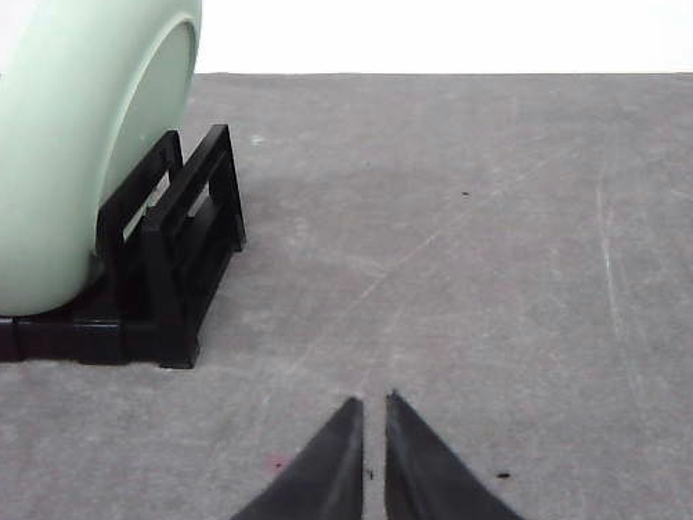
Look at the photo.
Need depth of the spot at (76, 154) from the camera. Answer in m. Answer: 0.230 metres
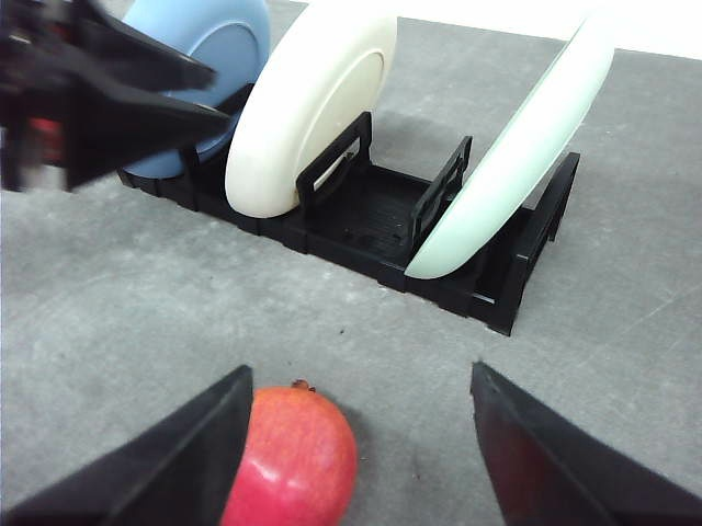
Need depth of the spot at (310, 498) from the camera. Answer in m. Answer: 0.227 metres
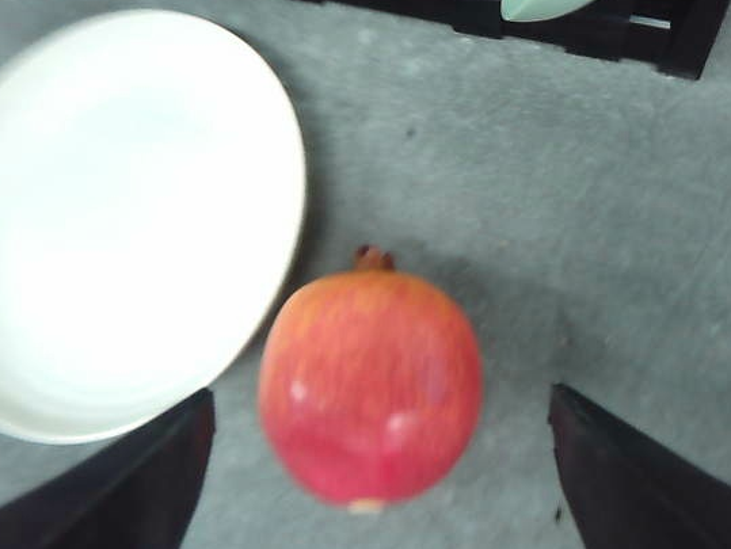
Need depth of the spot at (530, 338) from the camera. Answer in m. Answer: 0.240 metres
